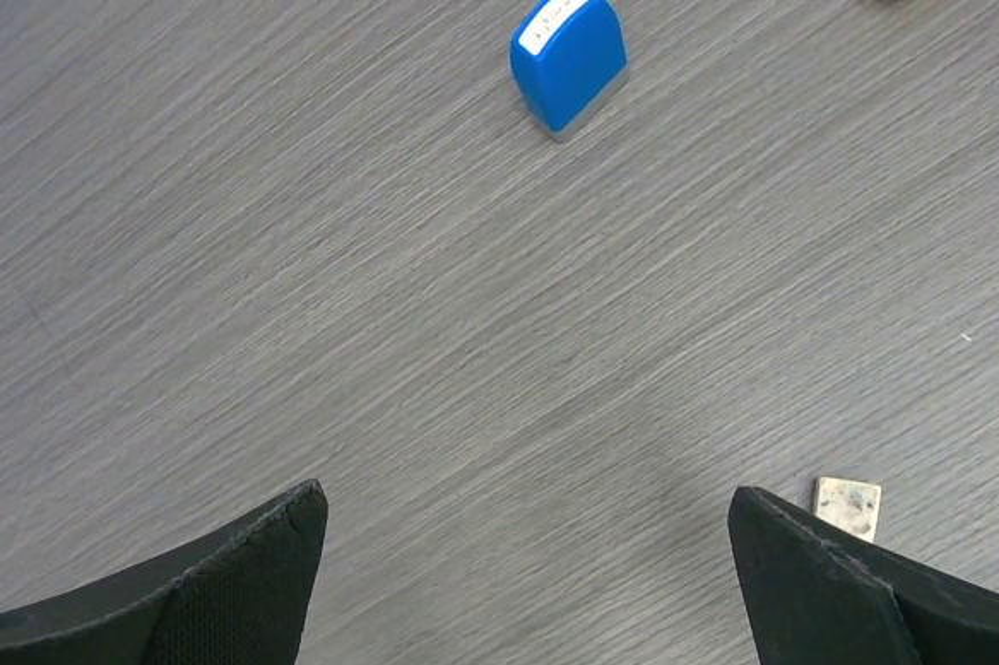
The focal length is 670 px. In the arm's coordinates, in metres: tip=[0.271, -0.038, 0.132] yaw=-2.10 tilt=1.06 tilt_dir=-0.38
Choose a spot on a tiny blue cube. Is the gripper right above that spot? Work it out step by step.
Tiny blue cube: pixel (568, 52)
Going straight down, the gripper lands at: (615, 506)
Offset right in the picture ~ -0.007 m
Offset up in the picture ~ 0.166 m
Picture right, in the arm's axes = (cos(yaw), sin(yaw)) = (cos(-2.10), sin(-2.10)) = (-0.505, -0.863)
Picture up, in the arm's axes = (-sin(yaw), cos(yaw)) = (0.863, -0.505)
Move = offset right * picture right + offset up * picture up = -0.007 * (-0.505, -0.863) + 0.166 * (0.863, -0.505) = (0.147, -0.078) m
New position = tip + move = (0.271, -0.038) + (0.147, -0.078) = (0.418, -0.116) m
Length of the move = sqrt(0.147**2 + (-0.078)**2) = 0.166 m
Lined up (within 0.02 m)? 0.166 >= 0.02, so no
